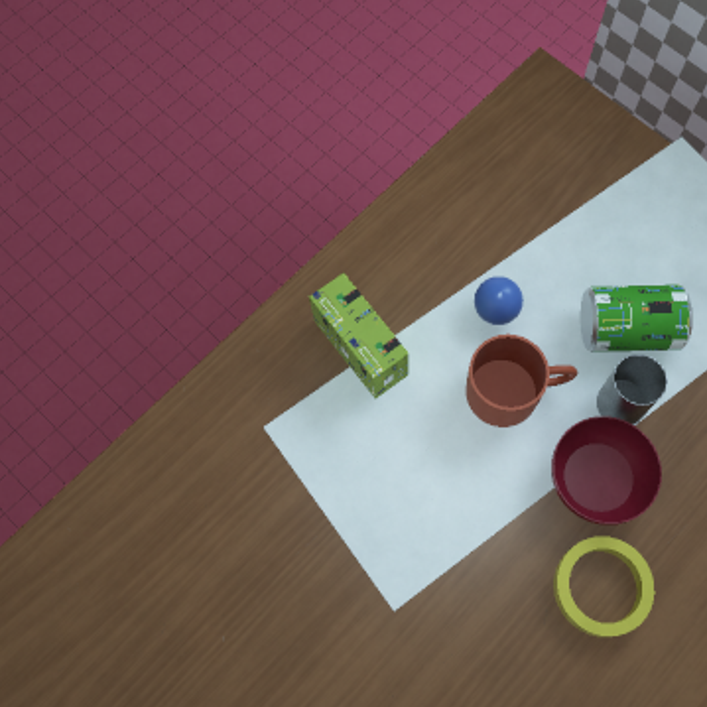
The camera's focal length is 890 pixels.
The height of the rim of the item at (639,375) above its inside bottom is 8.3 cm.
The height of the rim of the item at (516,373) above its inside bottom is 7.2 cm.
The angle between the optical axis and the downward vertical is 20°.
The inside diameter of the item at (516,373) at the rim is 7.9 cm.
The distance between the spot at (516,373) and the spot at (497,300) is 9.0 cm.
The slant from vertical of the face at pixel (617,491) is 89°.
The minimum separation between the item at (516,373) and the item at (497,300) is 3.1 cm.
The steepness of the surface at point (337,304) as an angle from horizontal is 0°.
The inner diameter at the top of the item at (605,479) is 11.3 cm.
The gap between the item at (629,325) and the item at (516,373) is 3.4 cm.
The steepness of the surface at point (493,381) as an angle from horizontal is 0°.
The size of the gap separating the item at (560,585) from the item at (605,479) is 1.2 cm.
